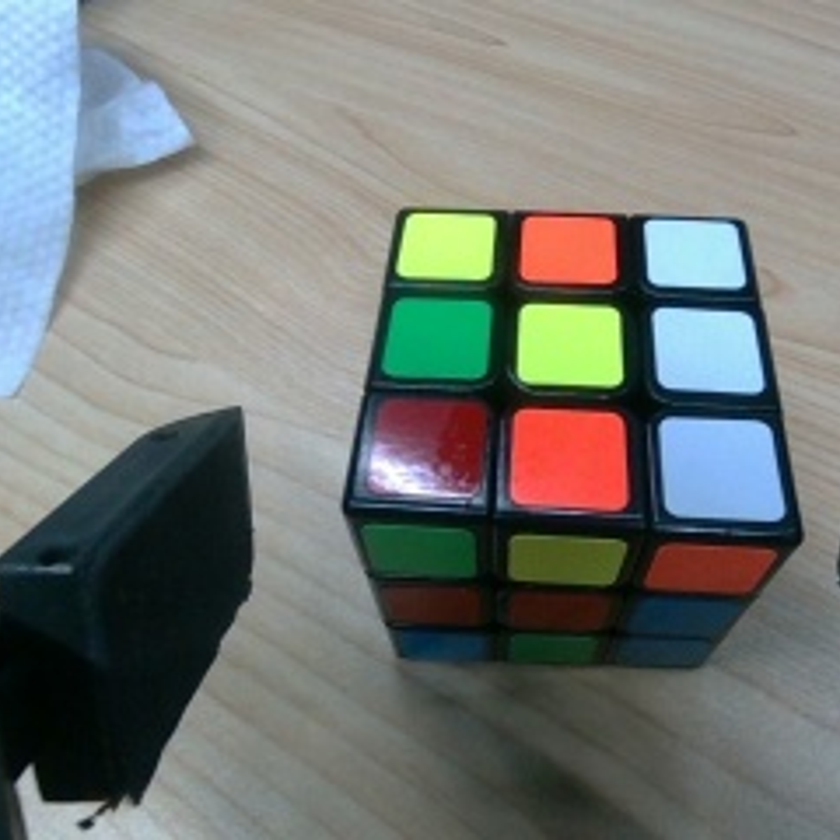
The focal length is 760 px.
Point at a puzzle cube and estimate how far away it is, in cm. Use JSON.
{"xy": [572, 435], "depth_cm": 9.8}
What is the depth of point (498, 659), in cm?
13.5
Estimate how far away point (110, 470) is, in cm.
8.0
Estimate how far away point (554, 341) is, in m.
0.11
